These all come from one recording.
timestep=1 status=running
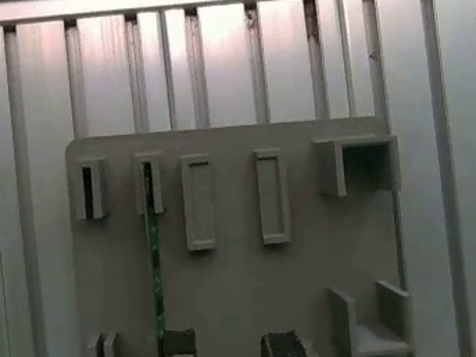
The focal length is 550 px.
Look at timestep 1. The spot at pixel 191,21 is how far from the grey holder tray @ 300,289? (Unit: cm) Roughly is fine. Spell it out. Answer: nineteen centimetres
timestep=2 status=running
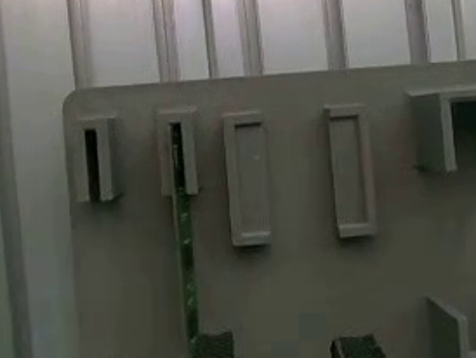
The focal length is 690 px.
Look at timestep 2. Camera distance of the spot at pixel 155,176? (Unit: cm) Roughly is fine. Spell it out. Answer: thirty-two centimetres
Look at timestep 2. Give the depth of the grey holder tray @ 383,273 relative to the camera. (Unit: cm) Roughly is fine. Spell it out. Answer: thirty-two centimetres
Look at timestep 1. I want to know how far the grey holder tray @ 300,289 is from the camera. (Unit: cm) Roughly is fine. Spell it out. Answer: thirty-six centimetres
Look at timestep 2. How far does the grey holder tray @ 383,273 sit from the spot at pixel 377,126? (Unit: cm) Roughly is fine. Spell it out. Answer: seven centimetres
